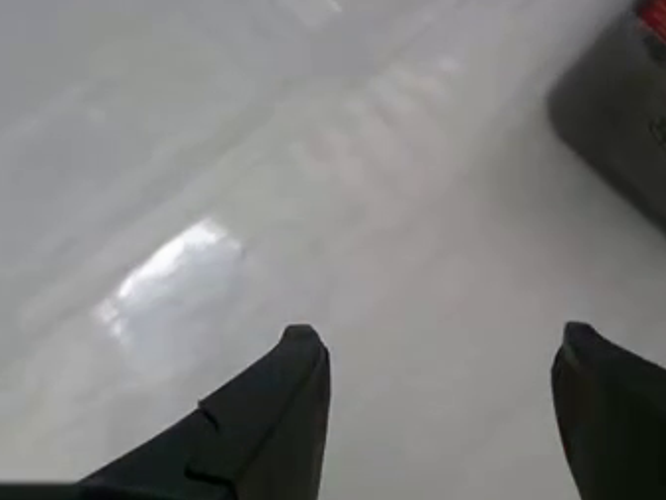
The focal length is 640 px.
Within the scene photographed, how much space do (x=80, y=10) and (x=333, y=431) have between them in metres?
0.20

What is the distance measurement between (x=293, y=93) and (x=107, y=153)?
3.22 inches

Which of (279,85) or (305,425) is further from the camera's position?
(279,85)

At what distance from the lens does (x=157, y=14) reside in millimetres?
281

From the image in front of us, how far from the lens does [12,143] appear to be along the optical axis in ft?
0.86

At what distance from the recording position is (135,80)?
274 mm

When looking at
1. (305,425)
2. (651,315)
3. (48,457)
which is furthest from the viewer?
(651,315)

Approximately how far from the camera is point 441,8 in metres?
0.31

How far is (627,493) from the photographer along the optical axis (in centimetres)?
7.7

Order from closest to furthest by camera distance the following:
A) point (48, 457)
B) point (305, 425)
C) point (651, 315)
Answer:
point (305, 425)
point (48, 457)
point (651, 315)

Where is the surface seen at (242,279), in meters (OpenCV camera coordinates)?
(-0.037, 0.012, 0.266)

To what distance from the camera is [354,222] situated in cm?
27.9

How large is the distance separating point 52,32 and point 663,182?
0.27 metres

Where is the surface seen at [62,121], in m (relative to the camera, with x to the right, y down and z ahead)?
(-0.108, -0.052, 0.266)

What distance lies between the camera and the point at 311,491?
90mm

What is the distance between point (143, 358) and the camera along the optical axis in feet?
0.83

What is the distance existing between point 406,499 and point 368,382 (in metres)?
0.05

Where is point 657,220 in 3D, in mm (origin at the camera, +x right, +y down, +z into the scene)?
(160, -15, 304)

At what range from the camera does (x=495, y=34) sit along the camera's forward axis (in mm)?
309

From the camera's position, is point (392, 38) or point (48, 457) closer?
point (48, 457)

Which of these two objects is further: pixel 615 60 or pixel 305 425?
pixel 615 60

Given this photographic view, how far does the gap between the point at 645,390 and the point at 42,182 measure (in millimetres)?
243

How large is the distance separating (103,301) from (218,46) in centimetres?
11.9
